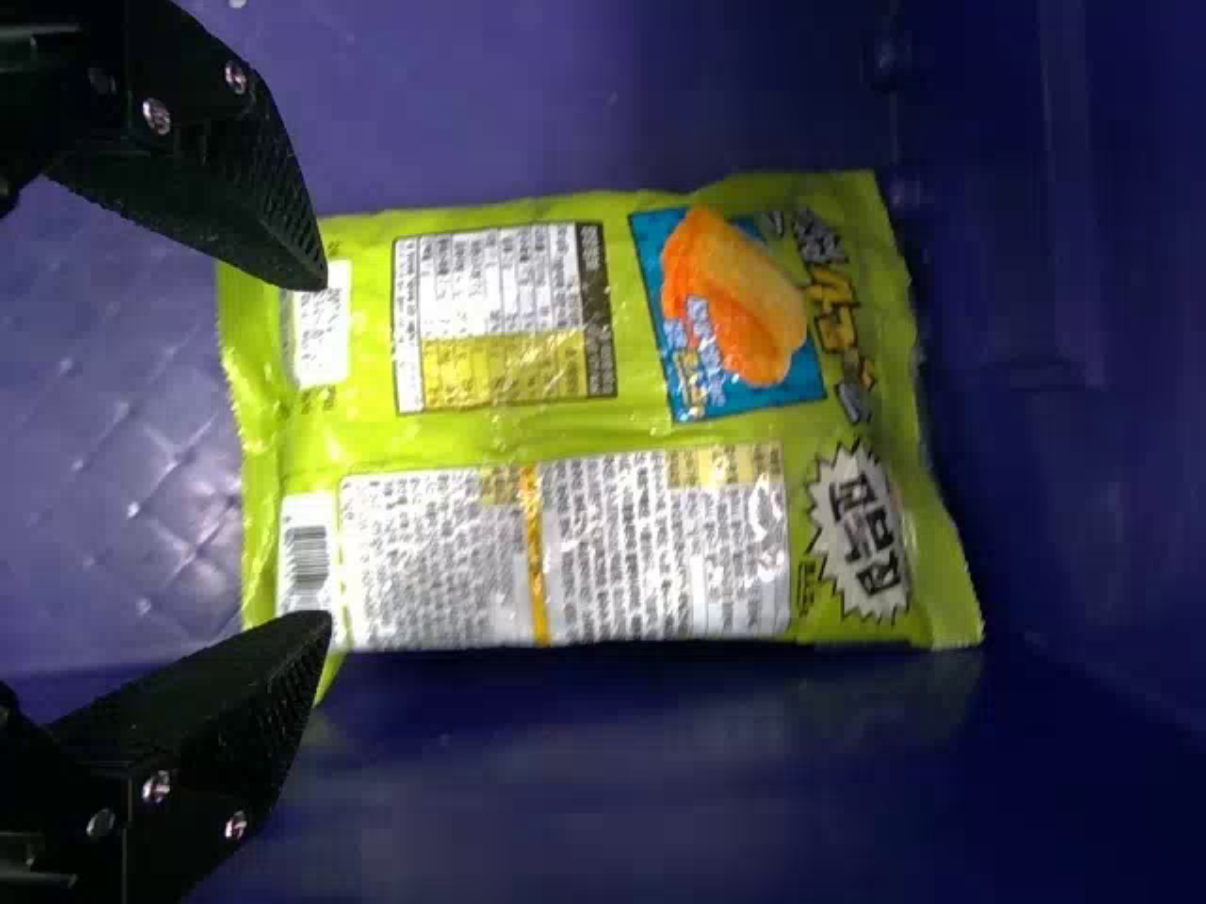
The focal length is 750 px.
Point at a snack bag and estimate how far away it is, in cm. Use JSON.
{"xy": [624, 424], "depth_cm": 21.8}
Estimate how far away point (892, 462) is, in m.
0.229
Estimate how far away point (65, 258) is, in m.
0.277
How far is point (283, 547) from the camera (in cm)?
22.1
